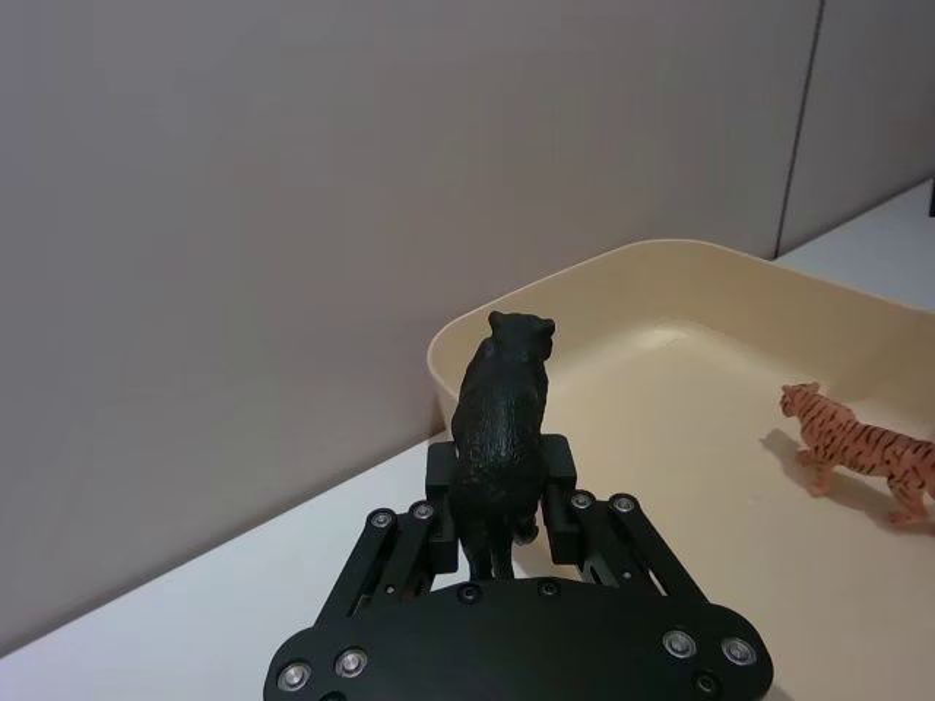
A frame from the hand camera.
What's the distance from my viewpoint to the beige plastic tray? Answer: about 42.7 cm
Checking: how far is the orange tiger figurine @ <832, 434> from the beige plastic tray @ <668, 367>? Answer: about 13.5 cm
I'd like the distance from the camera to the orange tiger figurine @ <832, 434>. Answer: about 30.4 cm
